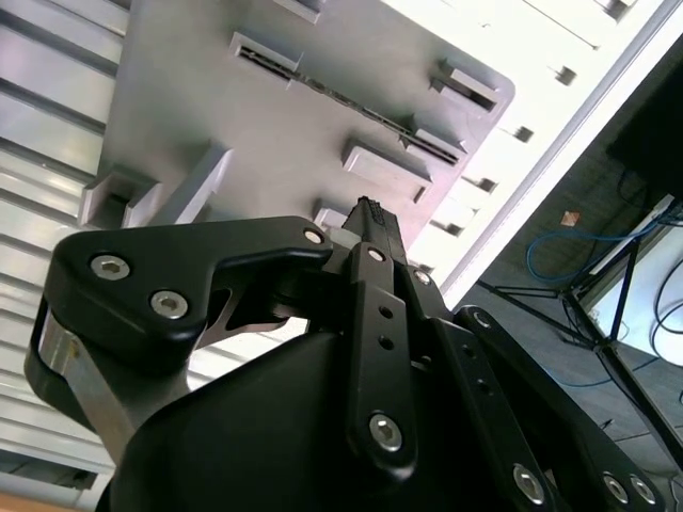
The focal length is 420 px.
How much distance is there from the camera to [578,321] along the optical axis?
1170 mm

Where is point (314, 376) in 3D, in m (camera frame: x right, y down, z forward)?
(-0.005, 0.023, 0.079)

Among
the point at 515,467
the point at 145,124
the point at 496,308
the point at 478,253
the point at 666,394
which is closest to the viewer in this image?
the point at 515,467

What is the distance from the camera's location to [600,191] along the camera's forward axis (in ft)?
3.899

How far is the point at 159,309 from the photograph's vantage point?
73mm

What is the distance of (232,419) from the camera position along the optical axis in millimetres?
63

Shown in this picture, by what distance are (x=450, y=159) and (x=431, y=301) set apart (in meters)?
0.151

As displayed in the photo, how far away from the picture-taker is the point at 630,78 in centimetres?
25.1

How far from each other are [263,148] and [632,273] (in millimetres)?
1137

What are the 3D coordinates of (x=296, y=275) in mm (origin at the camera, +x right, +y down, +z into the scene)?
(-12, 6, 111)

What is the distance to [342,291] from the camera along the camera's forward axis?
0.372 ft

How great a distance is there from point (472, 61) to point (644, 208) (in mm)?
1242

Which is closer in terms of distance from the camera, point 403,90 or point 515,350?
point 515,350

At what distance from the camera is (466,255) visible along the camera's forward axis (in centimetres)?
32.5

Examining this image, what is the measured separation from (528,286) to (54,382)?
1.457 m

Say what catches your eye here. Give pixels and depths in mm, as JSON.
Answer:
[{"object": "ram", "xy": [342, 101], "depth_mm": 251}, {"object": "tray", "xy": [213, 96], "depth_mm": 254}]

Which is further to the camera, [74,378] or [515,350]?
[515,350]

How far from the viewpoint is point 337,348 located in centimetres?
8.9
